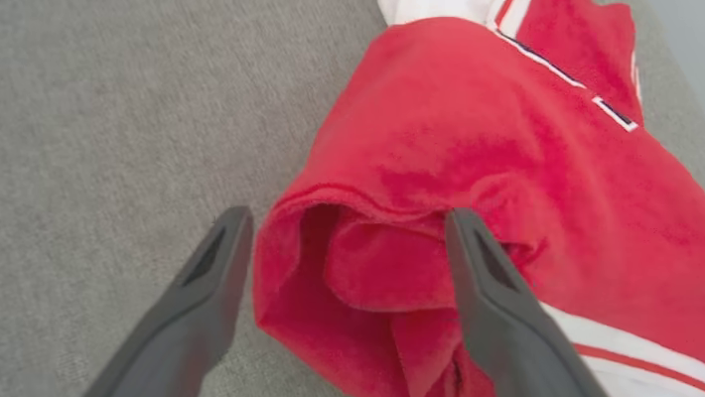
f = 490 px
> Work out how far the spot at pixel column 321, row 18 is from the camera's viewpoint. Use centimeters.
21.9 cm
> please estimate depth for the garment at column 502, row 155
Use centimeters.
14.9 cm
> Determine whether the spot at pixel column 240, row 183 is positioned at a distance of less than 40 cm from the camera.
yes
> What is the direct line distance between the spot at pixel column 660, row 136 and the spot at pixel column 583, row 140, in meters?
0.122 m
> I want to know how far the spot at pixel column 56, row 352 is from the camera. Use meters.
0.174 m
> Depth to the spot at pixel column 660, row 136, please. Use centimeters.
26.1 cm
